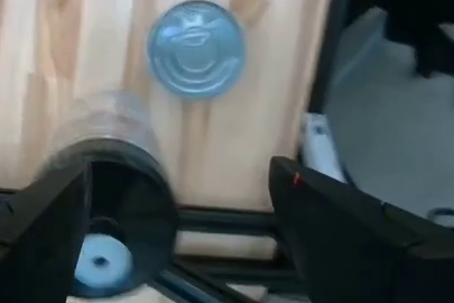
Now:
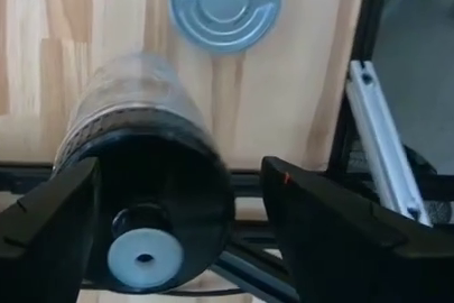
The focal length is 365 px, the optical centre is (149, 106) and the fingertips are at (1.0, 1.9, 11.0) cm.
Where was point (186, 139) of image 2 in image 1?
[144, 169]
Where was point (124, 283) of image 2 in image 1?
[82, 282]
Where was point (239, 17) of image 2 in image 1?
[208, 68]
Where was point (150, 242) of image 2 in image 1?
[106, 247]
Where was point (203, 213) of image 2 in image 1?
[152, 231]
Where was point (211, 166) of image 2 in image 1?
[161, 193]
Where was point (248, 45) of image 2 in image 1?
[215, 93]
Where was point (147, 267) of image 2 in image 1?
[102, 269]
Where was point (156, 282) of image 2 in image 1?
[109, 282]
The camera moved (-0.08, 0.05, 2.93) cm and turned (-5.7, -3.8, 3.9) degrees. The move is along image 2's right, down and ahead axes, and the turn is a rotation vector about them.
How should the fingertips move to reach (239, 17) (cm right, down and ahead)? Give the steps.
In image 1: (208, 68)
Lens distortion: small
Without the rotation = (208, 68) rotated by (5.7, 3.8, -3.9) degrees = (230, 25)
Parallax in x = 230 - 239 = -9 px, too small to triangulate
Depth by eye ≈ 27.8 cm
Right of the camera = (x - centre x) * depth / focal length = (239 - 149) * 27.8 / 365 = 6.9 cm
Down from the camera = (y - centre y) * depth / focal length = (17 - 106) * 27.8 / 365 = -6.8 cm
Offset = (right, down, depth) - fingertips = (6.9, -6.8, 27.8) - (1.0, 1.9, 11.0) = (5.9, -8.7, 16.8) cm
Would the fingertips close on that exact spot? no
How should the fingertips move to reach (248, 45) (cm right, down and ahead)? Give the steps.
In image 1: (215, 93)
Lens distortion: small
Without the rotation = (215, 93) rotated by (5.7, 3.8, -3.9) degrees = (239, 51)
Parallax in x = 239 - 248 = -9 px, too small to triangulate
Depth by eye ≈ 28.2 cm
Right of the camera = (x - centre x) * depth / focal length = (248 - 149) * 28.2 / 365 = 7.6 cm
Down from the camera = (y - centre y) * depth / focal length = (45 - 106) * 28.2 / 365 = -4.7 cm
Offset = (right, down, depth) - fingertips = (7.6, -4.7, 28.2) - (1.0, 1.9, 11.0) = (6.6, -6.6, 17.2) cm
Would the fingertips close on that exact spot? no
